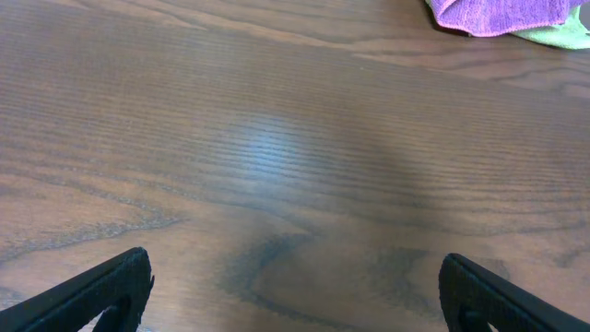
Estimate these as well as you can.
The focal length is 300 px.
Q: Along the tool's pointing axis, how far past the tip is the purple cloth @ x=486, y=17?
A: Something like 28.7 cm.
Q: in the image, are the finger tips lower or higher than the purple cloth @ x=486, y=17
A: The finger tips are lower in the image.
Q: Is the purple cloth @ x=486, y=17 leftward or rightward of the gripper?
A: Right, no doubt.
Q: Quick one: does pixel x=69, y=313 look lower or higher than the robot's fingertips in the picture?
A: In the picture, pixel x=69, y=313 appears lower than the robot's fingertips.
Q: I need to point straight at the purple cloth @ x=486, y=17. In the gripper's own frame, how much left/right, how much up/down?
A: You'd move 20.8 cm to the right and 8.3 cm up.
